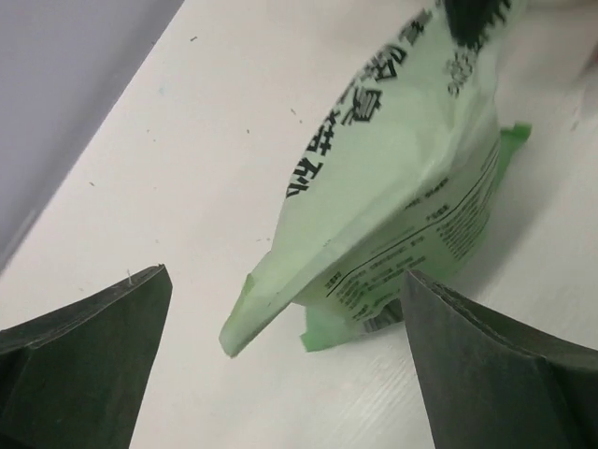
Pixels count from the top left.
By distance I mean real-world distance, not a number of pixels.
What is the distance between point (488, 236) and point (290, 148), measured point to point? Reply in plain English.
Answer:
Around 0.219 m.
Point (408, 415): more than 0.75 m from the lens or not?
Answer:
no
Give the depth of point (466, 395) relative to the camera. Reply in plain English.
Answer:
Roughly 0.090 m from the viewpoint.
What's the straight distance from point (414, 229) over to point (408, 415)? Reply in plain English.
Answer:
0.160 m or so.
